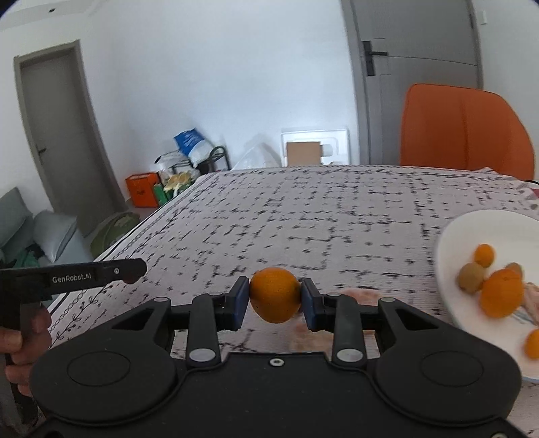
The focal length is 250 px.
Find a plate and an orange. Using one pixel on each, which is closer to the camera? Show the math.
Plate: pixel (451, 253), depth ≈ 18.7 cm
Orange: pixel (274, 289), depth ≈ 12.4 cm
Comparison: 12.4 < 18.7
Closer: orange
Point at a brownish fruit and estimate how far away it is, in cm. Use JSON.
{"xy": [470, 277], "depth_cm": 16.2}
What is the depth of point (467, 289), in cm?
16.4
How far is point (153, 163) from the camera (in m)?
2.222
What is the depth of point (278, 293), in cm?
12.4
